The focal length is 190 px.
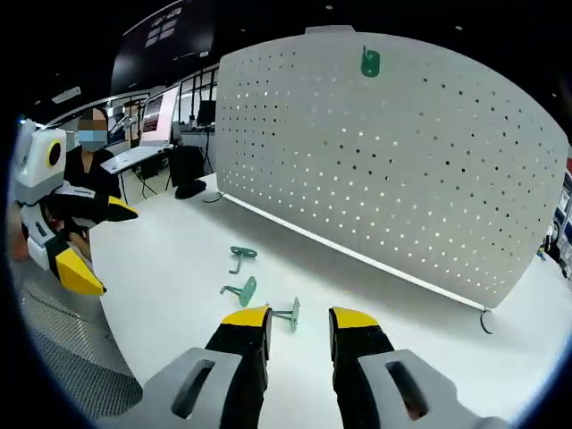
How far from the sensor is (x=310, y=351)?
0.173 metres

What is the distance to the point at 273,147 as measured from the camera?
12.92 inches

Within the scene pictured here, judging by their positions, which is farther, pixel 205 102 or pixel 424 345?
pixel 205 102

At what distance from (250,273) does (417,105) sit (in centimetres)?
33.2

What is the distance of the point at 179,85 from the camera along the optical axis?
44.7 cm

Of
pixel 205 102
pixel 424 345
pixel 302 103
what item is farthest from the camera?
pixel 205 102

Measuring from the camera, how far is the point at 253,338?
0.068 meters

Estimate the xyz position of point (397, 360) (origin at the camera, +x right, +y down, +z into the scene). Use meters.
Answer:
(0.035, 0.050, 0.045)

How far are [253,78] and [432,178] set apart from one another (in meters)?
0.351

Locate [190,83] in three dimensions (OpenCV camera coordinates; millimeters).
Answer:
(-2944, -3774, 3607)

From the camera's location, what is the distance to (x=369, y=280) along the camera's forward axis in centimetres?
27.5

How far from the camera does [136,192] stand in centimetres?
207.7

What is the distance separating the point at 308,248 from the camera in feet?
1.093

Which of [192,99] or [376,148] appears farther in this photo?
[192,99]

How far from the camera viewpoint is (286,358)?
164mm

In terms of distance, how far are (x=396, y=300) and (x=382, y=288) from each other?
0.102 feet

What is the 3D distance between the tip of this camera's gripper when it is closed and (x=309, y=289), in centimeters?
13.5

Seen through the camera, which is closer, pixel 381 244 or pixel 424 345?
pixel 424 345

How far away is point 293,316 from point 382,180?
0.215 meters

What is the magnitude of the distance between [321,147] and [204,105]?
2885mm

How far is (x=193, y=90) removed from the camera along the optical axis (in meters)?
3.617

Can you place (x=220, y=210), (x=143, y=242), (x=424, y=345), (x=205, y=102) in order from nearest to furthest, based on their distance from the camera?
(x=424, y=345), (x=143, y=242), (x=220, y=210), (x=205, y=102)

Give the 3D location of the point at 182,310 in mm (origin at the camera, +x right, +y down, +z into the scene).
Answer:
(-148, 119, 192)

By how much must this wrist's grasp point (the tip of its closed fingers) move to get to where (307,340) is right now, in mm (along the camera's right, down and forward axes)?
(1, 84, 59)

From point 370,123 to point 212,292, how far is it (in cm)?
31.7

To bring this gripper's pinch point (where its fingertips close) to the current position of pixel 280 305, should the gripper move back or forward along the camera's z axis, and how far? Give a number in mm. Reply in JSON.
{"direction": "forward", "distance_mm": 99}

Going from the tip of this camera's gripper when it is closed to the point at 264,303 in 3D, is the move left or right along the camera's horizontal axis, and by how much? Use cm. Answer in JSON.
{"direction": "left", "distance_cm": 5.4}
